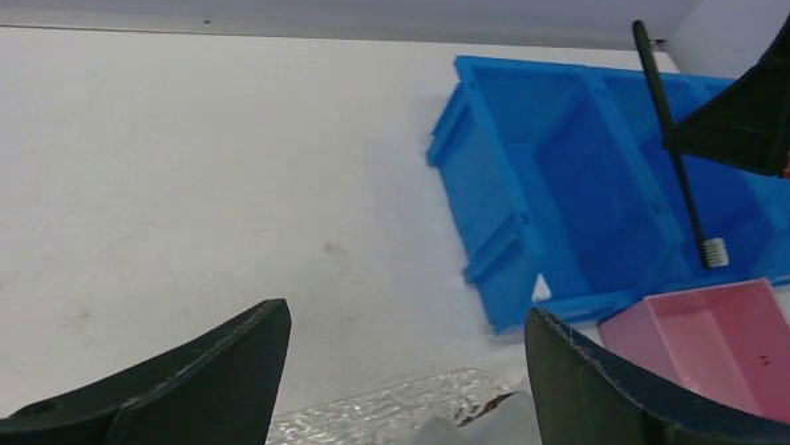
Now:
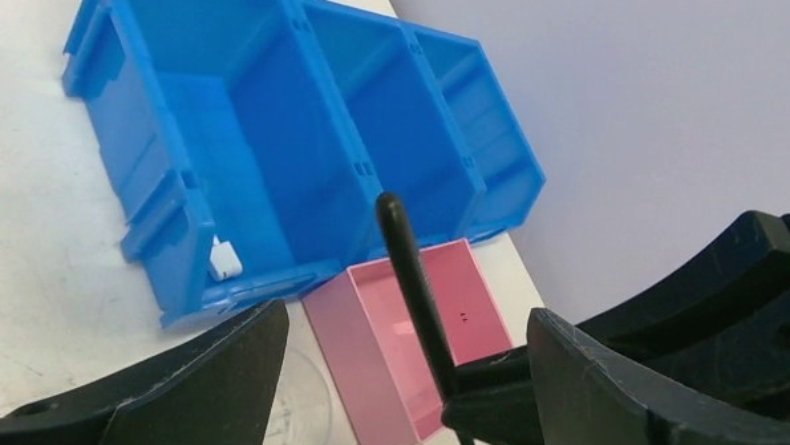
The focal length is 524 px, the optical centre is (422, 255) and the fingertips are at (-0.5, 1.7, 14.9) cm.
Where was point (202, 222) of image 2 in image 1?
[536, 251]
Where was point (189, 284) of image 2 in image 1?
[520, 301]
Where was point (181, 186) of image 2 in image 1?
[520, 223]
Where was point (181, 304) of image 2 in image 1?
[511, 317]
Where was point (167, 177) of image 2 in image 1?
[510, 216]
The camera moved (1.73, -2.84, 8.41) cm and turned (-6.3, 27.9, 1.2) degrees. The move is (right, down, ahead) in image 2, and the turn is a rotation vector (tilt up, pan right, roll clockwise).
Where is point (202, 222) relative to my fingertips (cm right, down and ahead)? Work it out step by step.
In image 1: (536, 251)
Lens distortion: small
Corrected for the turn = (536, 251) rotated by (6.3, -27.9, -1.2) degrees = (274, 192)
Shift in x = 274 - 202 = 72 px
Pixels from centre = 274 - 422 = -148 px
Depth = (focal length · move right - pixels from centre · move ahead) / shift = (524 · 1.73 - (-148) · 8.41) / 72 = (906.52 - (-1244.68)) / 72 = 2151.2 / 72 = 29.9 cm
Right of the camera = (x - centre x) · depth / focal length = (202 - 422) · 29.9 / 524 = -12.6 cm
Down from the camera = (y - centre y) · depth / focal length = (222 - 255) · 29.9 / 524 = -1.9 cm
Offset = (right, down, depth) - fingertips = (-12.6, -1.9, 29.9) - (-0.5, 1.7, 14.9) = (-12.1, -3.6, 15.0) cm
If I closed now, would that point be between the fingertips? no
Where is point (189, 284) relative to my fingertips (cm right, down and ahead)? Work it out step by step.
In image 1: (520, 301)
Lens distortion: small
Corrected for the turn = (520, 301) rotated by (6.3, -27.9, -1.2) degrees = (259, 243)
Shift in x = 259 - 189 = 70 px
Pixels from centre = 259 - 422 = -163 px
Depth = (focal length · move right - pixels from centre · move ahead) / shift = (524 · 1.73 - (-163) · 8.41) / 70 = (906.52 - (-1370.83)) / 70 = 2277.35 / 70 = 32.5 cm
Right of the camera = (x - centre x) · depth / focal length = (189 - 422) · 32.5 / 524 = -14.5 cm
Down from the camera = (y - centre y) · depth / focal length = (284 - 255) · 32.5 / 524 = 1.8 cm
Offset = (right, down, depth) - fingertips = (-14.5, 1.8, 32.5) - (-0.5, 1.7, 14.9) = (-14.0, 0.1, 17.6) cm
If I closed now, would that point be between the fingertips? no
